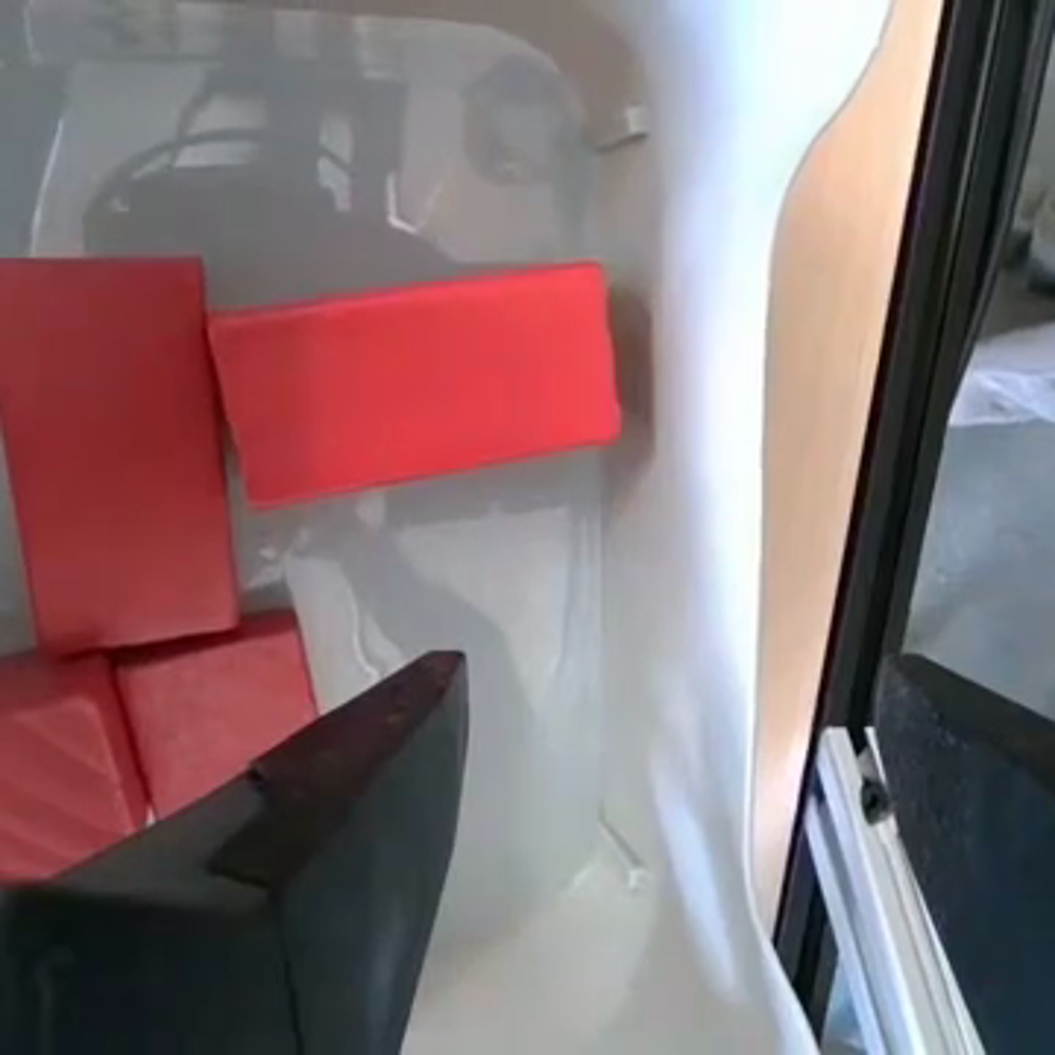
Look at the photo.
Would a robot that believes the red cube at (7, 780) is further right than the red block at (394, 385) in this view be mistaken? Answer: yes
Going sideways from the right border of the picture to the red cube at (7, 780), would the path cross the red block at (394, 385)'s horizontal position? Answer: yes
